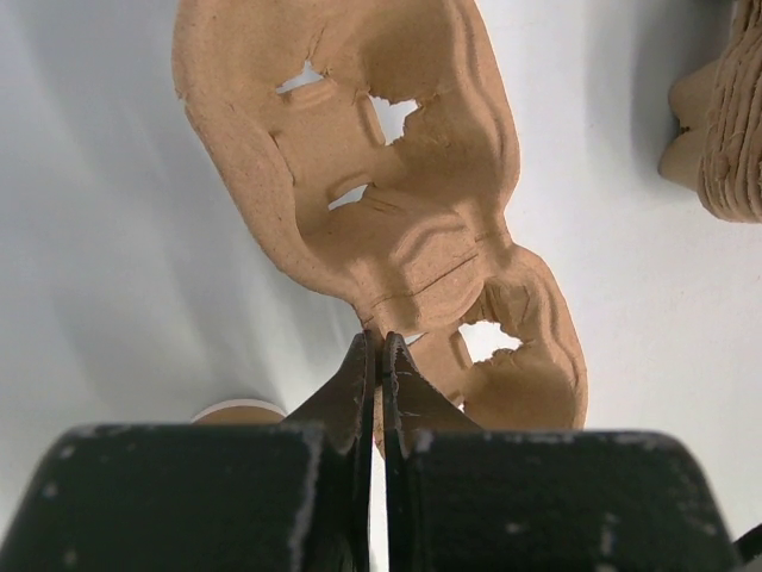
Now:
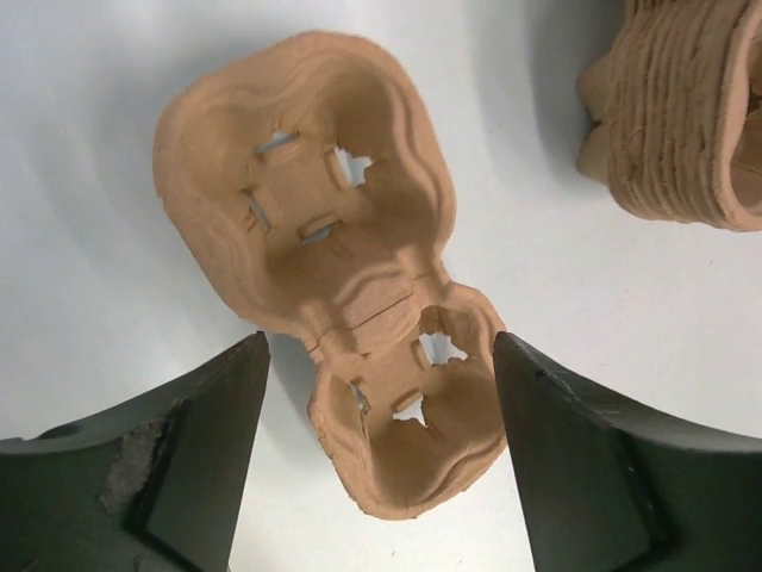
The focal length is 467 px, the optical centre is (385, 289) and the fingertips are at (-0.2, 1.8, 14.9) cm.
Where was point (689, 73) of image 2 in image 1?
out of view
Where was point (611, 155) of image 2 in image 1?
[706, 156]
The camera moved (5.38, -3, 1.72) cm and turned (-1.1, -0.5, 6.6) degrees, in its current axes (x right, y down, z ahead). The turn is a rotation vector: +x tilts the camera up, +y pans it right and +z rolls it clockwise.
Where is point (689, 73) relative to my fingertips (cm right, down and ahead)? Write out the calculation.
Same point in image 1: out of view, so can't triangulate
Estimated depth ≈ 18.5 cm
Right of the camera ≈ 12.2 cm
Down from the camera ≈ -8.7 cm
Offset = (right, down, depth) - fingertips = (12.2, -8.7, 18.5) - (-0.2, 1.8, 14.9) = (12.4, -10.5, 3.6) cm
Between the fingers? no
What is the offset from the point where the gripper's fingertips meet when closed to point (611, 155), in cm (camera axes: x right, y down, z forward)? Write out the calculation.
Same point in image 1: (706, 156)
Lens distortion: small
With the camera's turn undone = (706, 156) rotated by (1.1, 0.5, -6.6) degrees = (696, 109)
Disparity in x = 696 - 611 = 85 px
Pixels from centre = 696 - 385 = 311 px
Depth = (focal length · move right - pixels from centre · move ahead) / disparity = (467 · 5.38 - 311 · 1.72) / 85 = (2512.46 - 534.92) / 85 = 1977.54 / 85 = 23.3 cm
Right of the camera ≈ 11.4 cm
Down from the camera ≈ -6.8 cm
Offset = (right, down, depth) - fingertips = (11.4, -6.8, 23.3) - (-0.2, 1.8, 14.9) = (11.6, -8.6, 8.4) cm
Between the fingers? no
